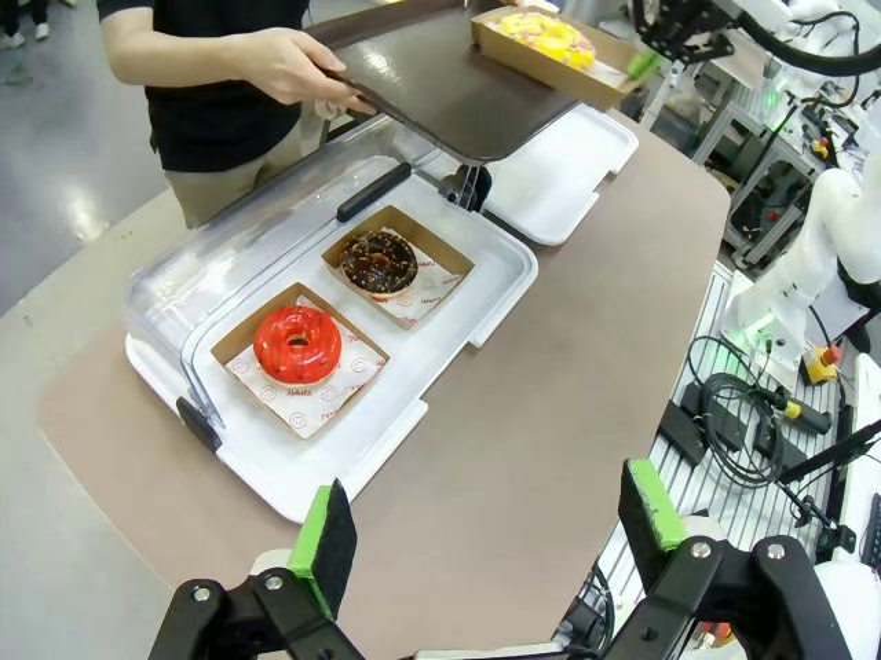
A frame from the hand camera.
**Question:** How far away from the viewer does the red donut at (298, 343) sit (cm)?
**Answer:** Around 51.1 cm.

**Question:** What's the actual width across the red donut at (298, 343) (cm)?
**Answer:** About 9.2 cm.

**Question:** Quick one: depth of the chocolate donut at (377, 260) (cm)?
**Answer:** The chocolate donut at (377, 260) sits about 59.2 cm away.

**Question:** Measure the straight-line distance from the chocolate donut at (377, 260) to the red donut at (298, 343). In cm, please.
**Answer:** My estimate is 14.8 cm.

